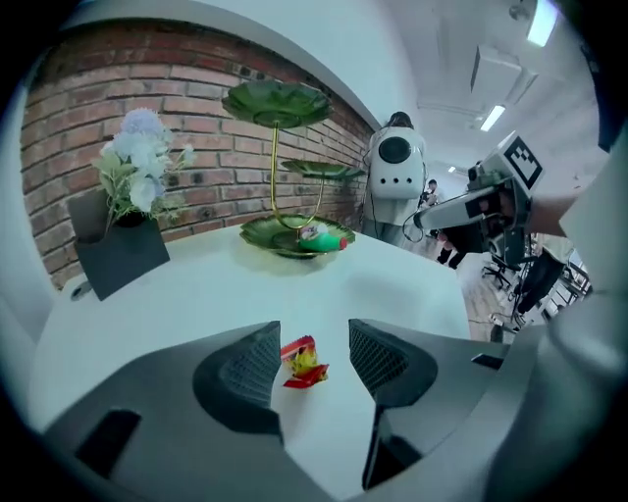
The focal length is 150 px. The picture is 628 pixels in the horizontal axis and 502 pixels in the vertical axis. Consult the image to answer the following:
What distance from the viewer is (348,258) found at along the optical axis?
0.32 m

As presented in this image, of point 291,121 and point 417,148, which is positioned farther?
point 417,148

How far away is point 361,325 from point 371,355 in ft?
0.06

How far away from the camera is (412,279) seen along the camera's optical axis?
0.892 ft

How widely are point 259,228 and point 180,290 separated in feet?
0.70

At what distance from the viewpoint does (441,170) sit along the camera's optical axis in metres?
2.85

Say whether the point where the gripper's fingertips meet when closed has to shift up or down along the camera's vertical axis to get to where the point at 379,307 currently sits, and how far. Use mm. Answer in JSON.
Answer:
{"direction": "down", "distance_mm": 30}

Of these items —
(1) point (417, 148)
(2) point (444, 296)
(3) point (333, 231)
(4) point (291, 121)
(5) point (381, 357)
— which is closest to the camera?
(5) point (381, 357)

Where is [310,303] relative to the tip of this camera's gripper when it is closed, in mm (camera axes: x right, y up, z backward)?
(-14, -19, -86)

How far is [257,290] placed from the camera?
20.4 cm

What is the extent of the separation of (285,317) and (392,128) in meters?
1.22

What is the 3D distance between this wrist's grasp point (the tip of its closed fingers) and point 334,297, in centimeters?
10.5

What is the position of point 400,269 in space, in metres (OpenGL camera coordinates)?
(0.192, -0.041, -0.305)

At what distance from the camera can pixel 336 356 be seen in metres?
0.13

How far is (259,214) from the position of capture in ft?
1.99

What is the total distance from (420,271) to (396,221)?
29.15 inches

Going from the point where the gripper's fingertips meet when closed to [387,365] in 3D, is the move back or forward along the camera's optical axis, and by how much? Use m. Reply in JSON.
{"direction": "back", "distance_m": 0.052}

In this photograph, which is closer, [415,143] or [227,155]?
[227,155]

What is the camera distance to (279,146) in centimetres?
54.7

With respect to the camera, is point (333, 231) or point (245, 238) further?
point (333, 231)

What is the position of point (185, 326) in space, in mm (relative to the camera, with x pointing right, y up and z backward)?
(-150, -88, -128)

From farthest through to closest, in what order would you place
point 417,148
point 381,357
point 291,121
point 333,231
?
point 417,148 > point 333,231 > point 291,121 > point 381,357

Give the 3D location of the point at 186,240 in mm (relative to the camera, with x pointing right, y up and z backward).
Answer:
(-321, 26, -304)

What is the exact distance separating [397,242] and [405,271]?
2.750ft

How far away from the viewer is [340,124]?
77.3cm

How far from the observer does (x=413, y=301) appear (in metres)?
0.21

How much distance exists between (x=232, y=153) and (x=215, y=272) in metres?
0.44
